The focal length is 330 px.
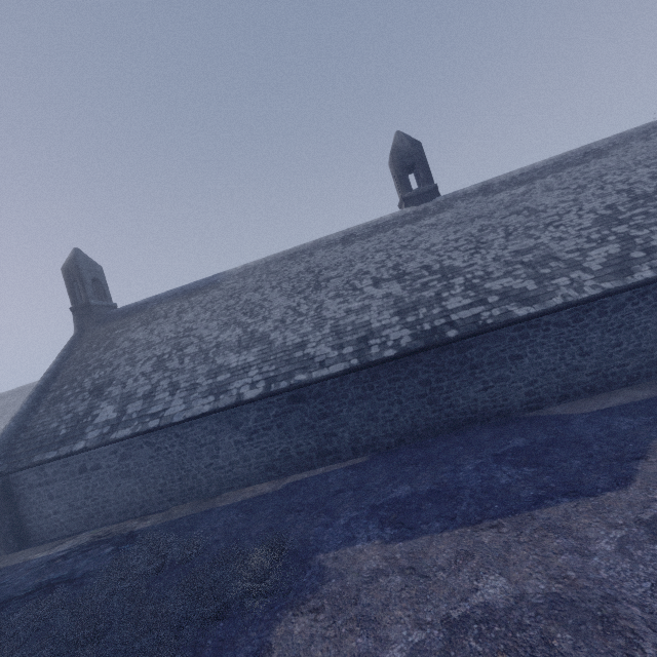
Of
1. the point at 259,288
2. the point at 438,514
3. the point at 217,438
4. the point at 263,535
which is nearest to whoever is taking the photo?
the point at 438,514

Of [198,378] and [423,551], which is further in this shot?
[198,378]

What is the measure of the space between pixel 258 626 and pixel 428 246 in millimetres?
13256

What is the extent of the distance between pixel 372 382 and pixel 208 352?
686cm

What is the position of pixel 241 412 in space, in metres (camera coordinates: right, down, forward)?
(-2.95, 2.85, 11.17)

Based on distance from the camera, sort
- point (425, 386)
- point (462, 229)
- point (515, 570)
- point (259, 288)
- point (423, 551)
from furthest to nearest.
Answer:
point (259, 288) → point (462, 229) → point (425, 386) → point (423, 551) → point (515, 570)

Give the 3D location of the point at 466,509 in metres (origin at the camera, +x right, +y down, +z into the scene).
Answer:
(2.72, 3.57, 6.48)

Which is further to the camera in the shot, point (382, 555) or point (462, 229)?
point (462, 229)

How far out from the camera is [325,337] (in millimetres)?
11891

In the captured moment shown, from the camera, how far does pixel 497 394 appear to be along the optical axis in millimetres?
10188

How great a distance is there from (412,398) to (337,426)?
2594mm

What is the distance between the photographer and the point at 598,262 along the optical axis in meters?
10.5

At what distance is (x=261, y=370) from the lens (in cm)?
1173

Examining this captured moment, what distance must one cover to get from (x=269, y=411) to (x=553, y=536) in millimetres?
8088

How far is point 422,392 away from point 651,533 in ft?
19.8

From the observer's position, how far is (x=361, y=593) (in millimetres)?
5234

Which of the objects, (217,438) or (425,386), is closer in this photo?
(425,386)

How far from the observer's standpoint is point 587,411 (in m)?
9.00

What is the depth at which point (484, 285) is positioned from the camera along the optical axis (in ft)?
37.1

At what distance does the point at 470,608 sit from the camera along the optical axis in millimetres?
4434

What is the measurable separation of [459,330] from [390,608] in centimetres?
751

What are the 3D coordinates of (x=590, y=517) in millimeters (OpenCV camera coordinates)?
(4248, 3067, 5320)

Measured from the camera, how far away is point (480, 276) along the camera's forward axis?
11.7 m
